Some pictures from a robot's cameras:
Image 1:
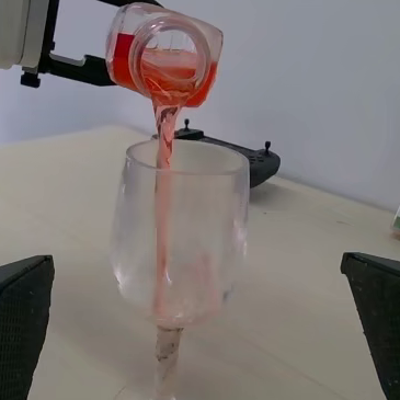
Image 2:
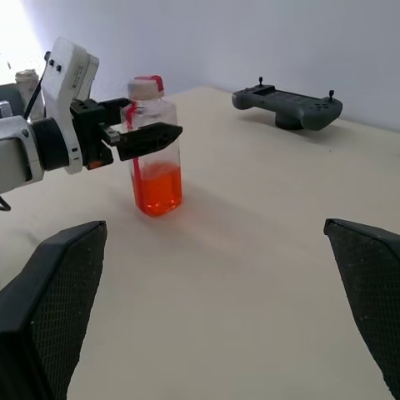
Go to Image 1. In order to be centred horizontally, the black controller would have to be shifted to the left.
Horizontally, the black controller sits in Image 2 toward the right.
